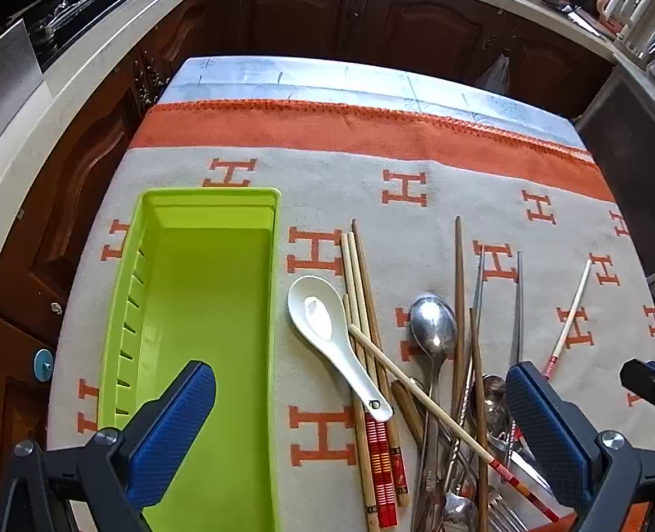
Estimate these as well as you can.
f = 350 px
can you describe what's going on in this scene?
a cloth-covered table stands in a kitchen with dark wooden cabinets around it. an empty green tray sits on the left, with a jumble of chopsticks, metal utensils and a white spoon to its right. two dark gripper fingers with blue pads reach in from the bottom corners.
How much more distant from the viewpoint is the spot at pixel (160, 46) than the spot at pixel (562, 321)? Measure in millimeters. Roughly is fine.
160mm
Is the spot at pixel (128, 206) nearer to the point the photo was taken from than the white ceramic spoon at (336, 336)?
No
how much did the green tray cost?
can't tell from the photo
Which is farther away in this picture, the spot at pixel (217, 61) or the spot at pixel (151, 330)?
The spot at pixel (217, 61)
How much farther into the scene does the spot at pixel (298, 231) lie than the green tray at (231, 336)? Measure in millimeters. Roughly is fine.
50mm
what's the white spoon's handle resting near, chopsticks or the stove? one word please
chopsticks
